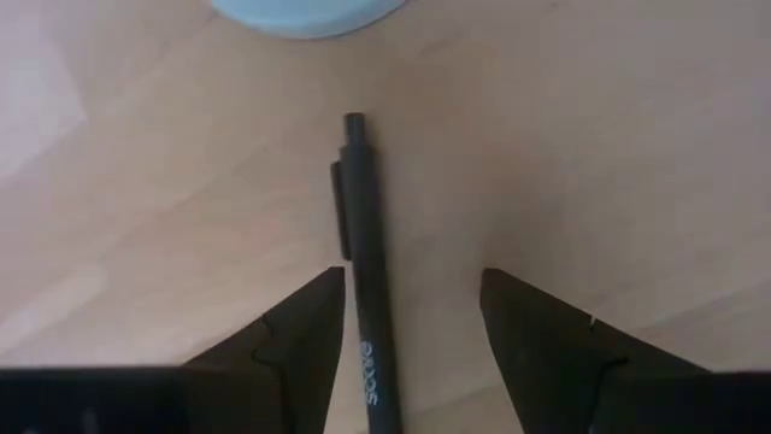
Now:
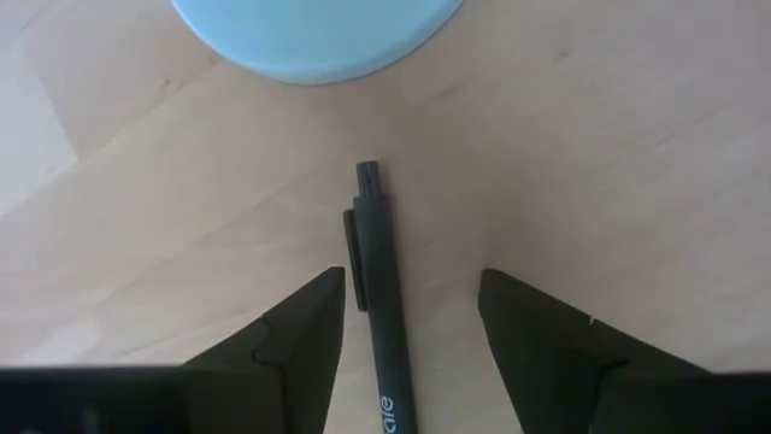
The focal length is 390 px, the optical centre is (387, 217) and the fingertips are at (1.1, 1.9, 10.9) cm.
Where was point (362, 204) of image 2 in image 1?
[348, 155]
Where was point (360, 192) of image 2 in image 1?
[347, 142]
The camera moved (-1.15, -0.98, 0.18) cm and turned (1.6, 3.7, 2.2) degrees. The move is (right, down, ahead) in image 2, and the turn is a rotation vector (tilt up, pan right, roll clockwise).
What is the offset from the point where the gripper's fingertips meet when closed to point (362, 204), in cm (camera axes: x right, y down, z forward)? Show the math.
Match in image 1: (348, 155)
Lens distortion: small
With the camera's turn undone = (348, 155) rotated by (-1.6, -3.7, -2.2) degrees = (320, 168)
Parallax in x = 320 − 362 = -42 px
Pixels from centre = 320 − 387 = -67 px
Depth = (focal length × move right − pixels from centre × move ahead) / parallax = (390 × (-1.15) − (-67) × 0.18) / (-42) = (-448.5 − (-12.06)) / (-42) = -436.44 / (-42) = 10.4 cm
Right of the camera = (x − centre x) × depth / focal length = (362 − 387) × 10.4 / 390 = -0.7 cm
Down from the camera = (y − centre y) × depth / focal length = (204 − 217) × 10.4 / 390 = -0.3 cm
From the fingertips = (right, down, depth) − fingertips = (-0.7, -0.3, 10.4) − (1.1, 1.9, 10.9) = (-1.8, -2.2, -0.5) cm
Between the fingers? no
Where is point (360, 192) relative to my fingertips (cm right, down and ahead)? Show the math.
Match in image 1: (347, 142)
Lens distortion: small
With the camera's turn undone = (347, 142) rotated by (-1.6, -3.7, -2.2) degrees = (319, 155)
Parallax in x = 319 − 360 = -41 px
Pixels from centre = 319 − 387 = -68 px
Depth = (focal length × move right − pixels from centre × move ahead) / parallax = (390 × (-1.15) − (-68) × 0.18) / (-41) = (-448.5 − (-12.24)) / (-41) = -436.26 / (-41) = 10.6 cm
Right of the camera = (x − centre x) × depth / focal length = (360 − 387) × 10.6 / 390 = -0.7 cm
Down from the camera = (y − centre y) × depth / focal length = (192 − 217) × 10.6 / 390 = -0.7 cm
From the fingertips = (right, down, depth) − fingertips = (-0.7, -0.7, 10.6) − (1.1, 1.9, 10.9) = (-1.8, -2.6, -0.3) cm
Between the fingers? no
